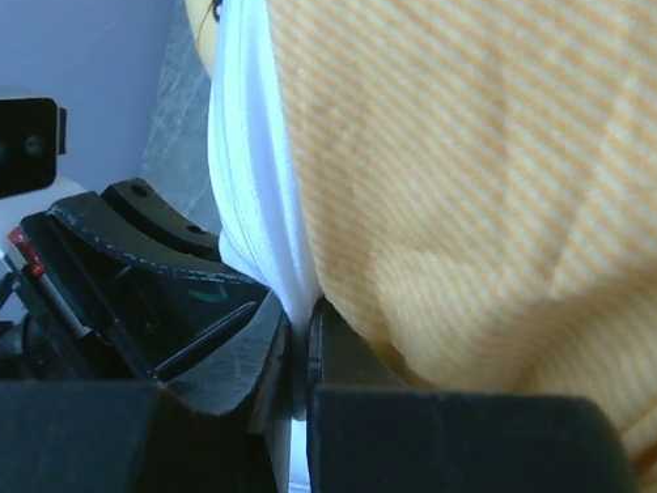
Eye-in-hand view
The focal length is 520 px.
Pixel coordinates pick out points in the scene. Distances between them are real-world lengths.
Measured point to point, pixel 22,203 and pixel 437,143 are 18.5 centimeters apart.
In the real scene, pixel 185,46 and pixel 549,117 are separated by 60.9 centimeters, point to point.
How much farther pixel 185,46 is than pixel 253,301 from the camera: 43.2 centimeters.
